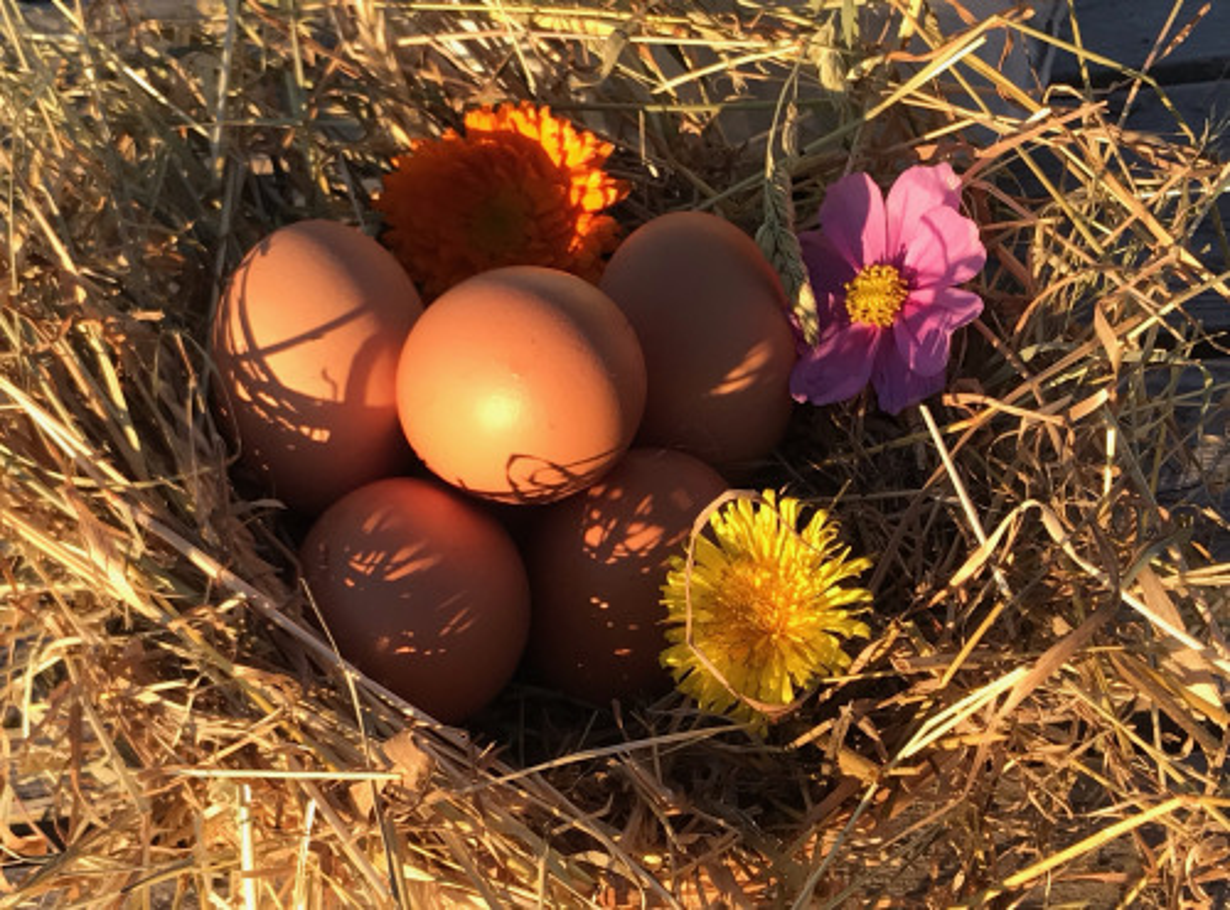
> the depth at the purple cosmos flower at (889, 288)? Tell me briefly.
0.484 m, roughly.
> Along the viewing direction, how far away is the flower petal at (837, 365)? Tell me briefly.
About 0.483 m from the camera.
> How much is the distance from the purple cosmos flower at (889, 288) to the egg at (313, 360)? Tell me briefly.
About 0.118 m apart.
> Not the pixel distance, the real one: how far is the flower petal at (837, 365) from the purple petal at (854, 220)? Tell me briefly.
Just about 0.030 m.
